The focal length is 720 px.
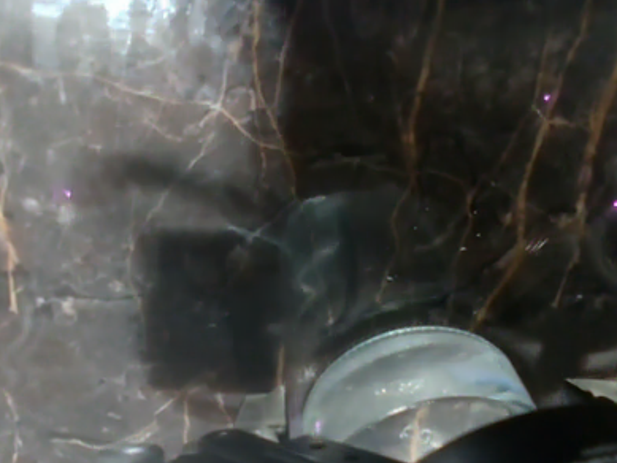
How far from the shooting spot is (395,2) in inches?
6.17

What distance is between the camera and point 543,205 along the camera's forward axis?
189mm

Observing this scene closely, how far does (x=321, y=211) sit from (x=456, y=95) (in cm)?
4.3

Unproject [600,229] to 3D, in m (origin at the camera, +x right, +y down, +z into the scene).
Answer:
(0.078, -0.001, 0.195)

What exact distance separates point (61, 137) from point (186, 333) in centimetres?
6.3

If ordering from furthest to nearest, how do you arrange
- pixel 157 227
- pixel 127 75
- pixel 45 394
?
1. pixel 45 394
2. pixel 157 227
3. pixel 127 75

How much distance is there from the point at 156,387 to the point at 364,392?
0.193ft

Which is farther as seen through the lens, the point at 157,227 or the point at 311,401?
the point at 311,401

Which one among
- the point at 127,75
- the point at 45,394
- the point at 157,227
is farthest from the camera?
the point at 45,394

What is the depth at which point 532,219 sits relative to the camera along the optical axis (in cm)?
19.0

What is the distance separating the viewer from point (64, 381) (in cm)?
19.6

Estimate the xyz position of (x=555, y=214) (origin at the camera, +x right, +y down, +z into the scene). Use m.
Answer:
(0.065, -0.004, 0.191)

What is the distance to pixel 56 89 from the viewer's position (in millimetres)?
155

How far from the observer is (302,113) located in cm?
16.6

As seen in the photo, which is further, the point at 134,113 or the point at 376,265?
the point at 376,265

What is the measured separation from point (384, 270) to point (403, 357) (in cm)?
2.4

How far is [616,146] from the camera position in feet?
0.600

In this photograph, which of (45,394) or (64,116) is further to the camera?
(45,394)

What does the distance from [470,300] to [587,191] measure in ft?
0.139

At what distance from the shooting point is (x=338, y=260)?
7.43 inches

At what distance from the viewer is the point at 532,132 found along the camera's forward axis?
17.7 centimetres

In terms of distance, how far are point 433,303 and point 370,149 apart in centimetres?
5.2

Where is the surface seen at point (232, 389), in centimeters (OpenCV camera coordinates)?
(-2.2, 4.5, 20.6)
